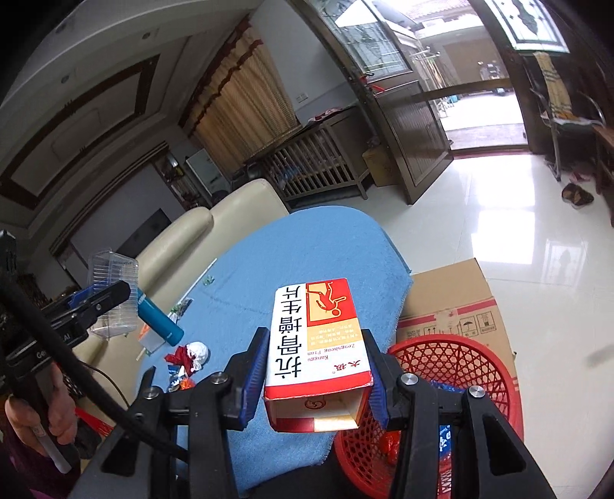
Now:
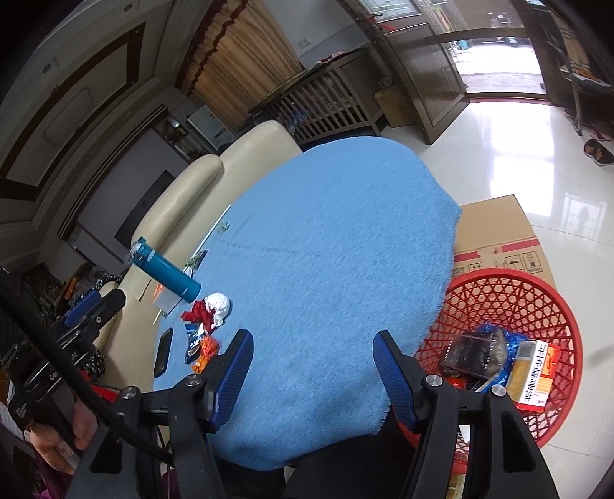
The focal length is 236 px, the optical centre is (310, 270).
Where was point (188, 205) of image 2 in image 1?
[178, 254]
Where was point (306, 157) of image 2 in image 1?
[289, 221]
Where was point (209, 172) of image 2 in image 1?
[200, 225]
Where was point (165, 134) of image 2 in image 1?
[163, 172]
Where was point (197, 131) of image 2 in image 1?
[193, 174]
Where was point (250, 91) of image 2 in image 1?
[247, 140]
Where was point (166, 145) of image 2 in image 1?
[163, 183]
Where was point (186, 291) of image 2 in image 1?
[170, 335]
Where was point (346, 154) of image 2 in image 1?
[321, 224]
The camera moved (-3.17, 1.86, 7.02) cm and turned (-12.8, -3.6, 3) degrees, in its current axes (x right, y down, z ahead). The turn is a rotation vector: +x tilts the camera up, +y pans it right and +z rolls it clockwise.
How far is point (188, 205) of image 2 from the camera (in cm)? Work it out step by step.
Match in image 1: (178, 254)
Lens distortion: too large to triangulate
Depth by eye ≈ 83.7 cm
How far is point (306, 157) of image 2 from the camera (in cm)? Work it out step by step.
Match in image 1: (289, 221)
Lens distortion: too large to triangulate
Depth by eye ≈ 72.5 cm
